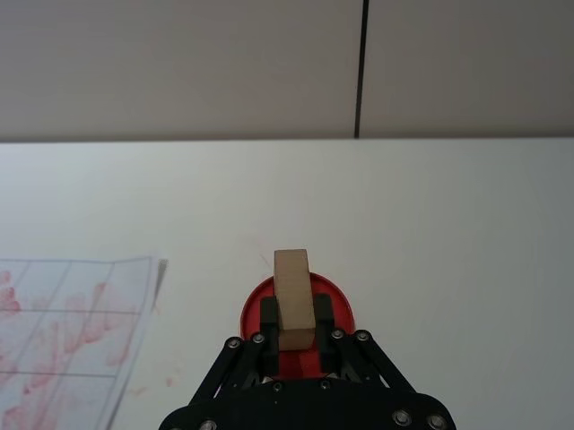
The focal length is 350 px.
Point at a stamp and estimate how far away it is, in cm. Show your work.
Position in the image: (293, 294)
Endpoints: (277, 301), (311, 298)
Apparent span = sqrt((311 - 277)**2 + (301 - 298)**2) = 34 px
True span ~ 1.7 cm
Distance from the camera = focal length * true span / apparent span = 350 * 1.7 / 34 = 17.5 cm
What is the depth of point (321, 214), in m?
0.290
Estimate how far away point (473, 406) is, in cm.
19.5
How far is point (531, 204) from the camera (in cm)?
28.8
